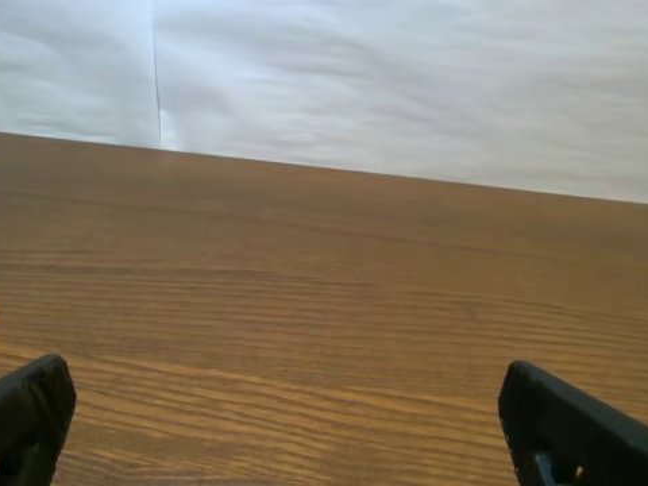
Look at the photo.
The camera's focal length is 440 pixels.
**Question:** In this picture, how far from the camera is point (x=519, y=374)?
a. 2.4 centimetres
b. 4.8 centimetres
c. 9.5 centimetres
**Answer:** c.

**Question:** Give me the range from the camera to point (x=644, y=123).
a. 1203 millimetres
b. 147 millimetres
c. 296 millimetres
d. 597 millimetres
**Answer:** d.

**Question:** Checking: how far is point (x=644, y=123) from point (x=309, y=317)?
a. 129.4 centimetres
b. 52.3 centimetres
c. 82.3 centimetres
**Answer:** b.

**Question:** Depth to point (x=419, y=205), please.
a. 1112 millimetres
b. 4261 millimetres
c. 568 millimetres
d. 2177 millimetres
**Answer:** c.

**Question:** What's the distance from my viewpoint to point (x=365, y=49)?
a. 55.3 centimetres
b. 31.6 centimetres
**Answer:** a.

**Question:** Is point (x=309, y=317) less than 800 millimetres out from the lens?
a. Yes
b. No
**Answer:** a.

